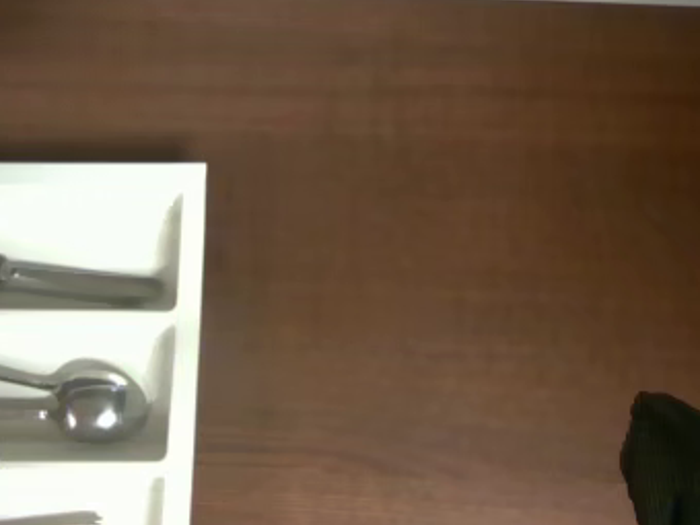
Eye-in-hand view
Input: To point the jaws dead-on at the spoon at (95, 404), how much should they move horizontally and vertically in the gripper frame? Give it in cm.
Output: Left by 15 cm, down by 29 cm
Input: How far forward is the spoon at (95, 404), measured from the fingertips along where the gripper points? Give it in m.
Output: 0.31 m
